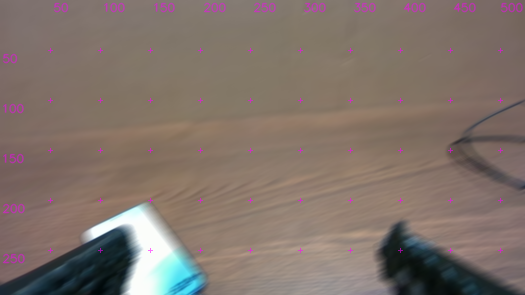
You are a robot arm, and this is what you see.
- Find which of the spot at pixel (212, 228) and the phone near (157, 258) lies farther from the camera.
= spot at pixel (212, 228)
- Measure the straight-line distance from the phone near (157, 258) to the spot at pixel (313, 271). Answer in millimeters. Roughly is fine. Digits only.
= 163
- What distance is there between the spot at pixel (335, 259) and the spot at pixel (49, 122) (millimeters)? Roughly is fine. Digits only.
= 620
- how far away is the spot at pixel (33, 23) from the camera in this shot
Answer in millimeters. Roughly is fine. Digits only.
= 473
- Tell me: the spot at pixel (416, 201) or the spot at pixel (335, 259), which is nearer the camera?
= spot at pixel (335, 259)
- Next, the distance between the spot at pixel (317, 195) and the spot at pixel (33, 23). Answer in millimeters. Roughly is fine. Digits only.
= 575
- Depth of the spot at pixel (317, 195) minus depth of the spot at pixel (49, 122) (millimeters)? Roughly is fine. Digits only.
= -186
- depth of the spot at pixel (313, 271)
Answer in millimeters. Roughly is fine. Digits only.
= 272
